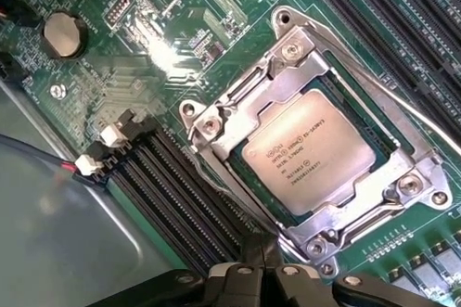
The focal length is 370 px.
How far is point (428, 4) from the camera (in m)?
0.128
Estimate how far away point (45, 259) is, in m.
0.141
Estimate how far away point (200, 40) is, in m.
0.156
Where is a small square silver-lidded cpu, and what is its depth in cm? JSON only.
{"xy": [309, 154], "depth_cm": 14.6}
